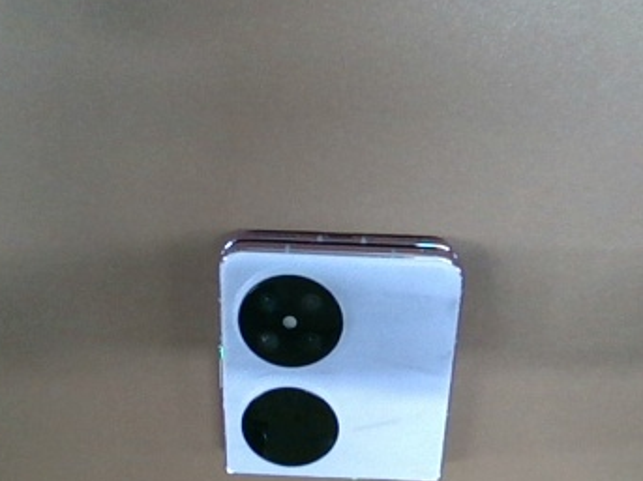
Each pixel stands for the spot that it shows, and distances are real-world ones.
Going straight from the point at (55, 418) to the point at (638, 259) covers 20.6 cm.
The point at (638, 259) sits 22.6 cm from the camera.
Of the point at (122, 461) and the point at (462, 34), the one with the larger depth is the point at (122, 461).
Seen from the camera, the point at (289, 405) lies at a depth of 23.8 cm.
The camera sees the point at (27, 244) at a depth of 23.4 cm.
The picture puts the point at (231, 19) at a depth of 20.5 cm.
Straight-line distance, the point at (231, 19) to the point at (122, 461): 16.2 cm.
